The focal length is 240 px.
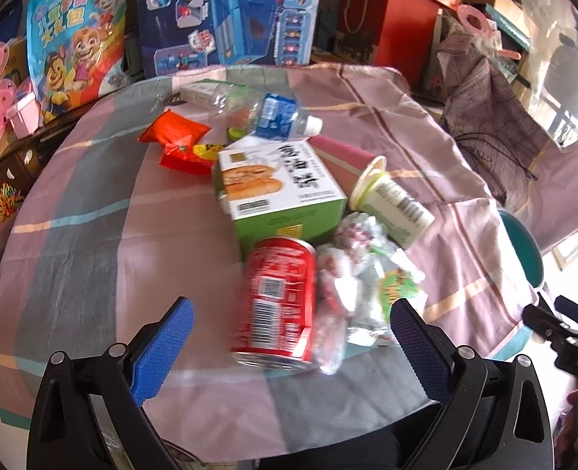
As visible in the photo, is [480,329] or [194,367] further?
[480,329]

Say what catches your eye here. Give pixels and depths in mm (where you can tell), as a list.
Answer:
- clear water bottle (274,114)
- green box (282,191): 201 mm
- crumpled clear wrapper (361,278)
- pale cup (392,202): 238 mm
- red can (276,305): 158 mm

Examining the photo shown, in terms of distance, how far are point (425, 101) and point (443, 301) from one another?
72.9cm

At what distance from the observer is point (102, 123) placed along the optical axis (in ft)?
1.261

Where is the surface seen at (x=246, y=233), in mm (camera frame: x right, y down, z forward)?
(-34, -1, 194)

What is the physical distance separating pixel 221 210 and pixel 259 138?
0.410ft

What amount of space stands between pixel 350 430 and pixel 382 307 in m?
0.105

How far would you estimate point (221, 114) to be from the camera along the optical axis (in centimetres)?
39.8

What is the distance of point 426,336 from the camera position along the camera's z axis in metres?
0.073

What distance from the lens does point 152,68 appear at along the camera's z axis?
1.375 ft

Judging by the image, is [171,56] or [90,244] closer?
[90,244]

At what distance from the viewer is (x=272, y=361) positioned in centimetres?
14.5

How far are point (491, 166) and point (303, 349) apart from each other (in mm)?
671

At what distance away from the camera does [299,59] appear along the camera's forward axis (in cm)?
50.0

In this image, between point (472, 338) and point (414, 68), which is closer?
point (472, 338)

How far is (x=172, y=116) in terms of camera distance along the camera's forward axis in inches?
12.04

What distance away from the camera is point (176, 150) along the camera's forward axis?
26.1cm

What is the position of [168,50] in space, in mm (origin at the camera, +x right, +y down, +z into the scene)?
(-285, -433, 395)
